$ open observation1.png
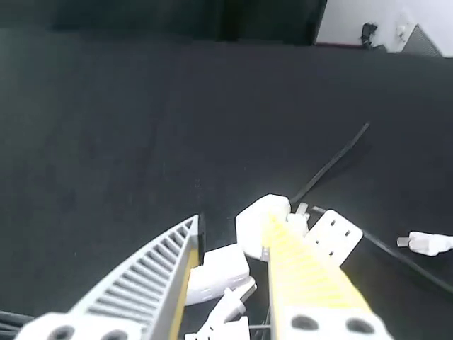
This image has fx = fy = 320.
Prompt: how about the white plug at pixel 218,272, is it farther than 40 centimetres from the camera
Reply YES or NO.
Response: NO

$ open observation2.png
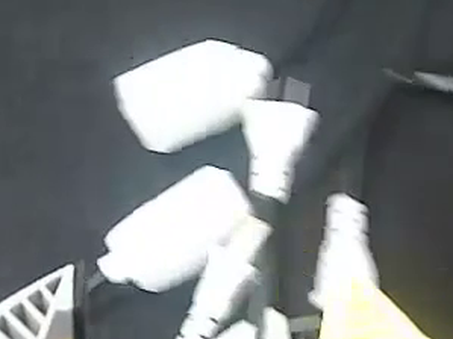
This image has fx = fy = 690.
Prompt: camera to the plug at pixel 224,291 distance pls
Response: 24.1 centimetres

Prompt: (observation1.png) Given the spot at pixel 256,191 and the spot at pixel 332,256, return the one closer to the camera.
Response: The spot at pixel 332,256

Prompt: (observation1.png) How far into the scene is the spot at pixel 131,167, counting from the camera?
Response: 28.2 centimetres

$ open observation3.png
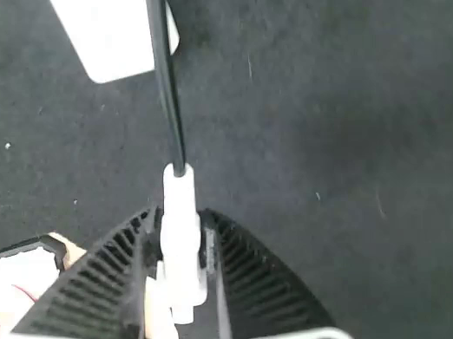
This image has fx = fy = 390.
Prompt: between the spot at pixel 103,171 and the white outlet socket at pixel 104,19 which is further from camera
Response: The spot at pixel 103,171

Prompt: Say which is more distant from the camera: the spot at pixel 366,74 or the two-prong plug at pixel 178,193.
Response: The spot at pixel 366,74

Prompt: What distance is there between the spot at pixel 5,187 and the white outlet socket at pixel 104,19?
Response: 12.1 centimetres

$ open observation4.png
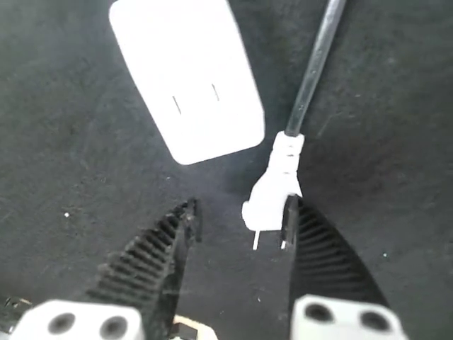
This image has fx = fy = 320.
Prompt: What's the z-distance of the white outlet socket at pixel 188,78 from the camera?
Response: 8.6 centimetres

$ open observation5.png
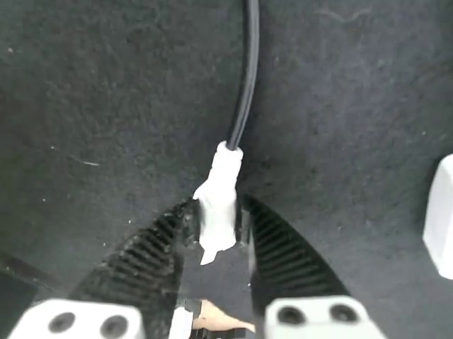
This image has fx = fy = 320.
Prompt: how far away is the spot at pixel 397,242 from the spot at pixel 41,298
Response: 19.8 centimetres

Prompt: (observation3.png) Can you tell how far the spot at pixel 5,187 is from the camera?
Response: 19.7 centimetres

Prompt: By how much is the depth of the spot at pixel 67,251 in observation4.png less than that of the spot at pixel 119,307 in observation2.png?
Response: 9.2 centimetres

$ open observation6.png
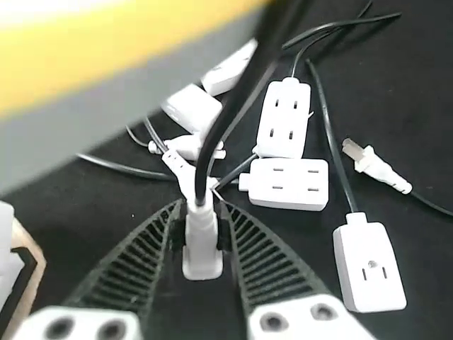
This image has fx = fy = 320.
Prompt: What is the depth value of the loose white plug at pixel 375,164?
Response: 21.3 centimetres

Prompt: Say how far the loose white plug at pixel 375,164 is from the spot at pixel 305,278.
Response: 15.0 centimetres

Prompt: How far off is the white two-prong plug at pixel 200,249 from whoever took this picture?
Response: 12.4 centimetres

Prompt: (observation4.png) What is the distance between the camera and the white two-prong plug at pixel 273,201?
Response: 12.6 centimetres

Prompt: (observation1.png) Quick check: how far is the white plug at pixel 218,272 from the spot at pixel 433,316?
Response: 15.0 centimetres

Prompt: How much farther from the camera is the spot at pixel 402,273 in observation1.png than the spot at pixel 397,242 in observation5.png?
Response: 9.2 centimetres

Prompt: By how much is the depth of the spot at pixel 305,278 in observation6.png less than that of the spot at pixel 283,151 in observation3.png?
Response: 7.7 centimetres

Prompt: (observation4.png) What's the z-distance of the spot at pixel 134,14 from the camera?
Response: 8.0 centimetres

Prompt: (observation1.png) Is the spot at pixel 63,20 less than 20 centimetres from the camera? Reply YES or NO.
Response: NO

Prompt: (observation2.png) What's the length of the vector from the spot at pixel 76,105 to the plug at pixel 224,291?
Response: 10.5 centimetres

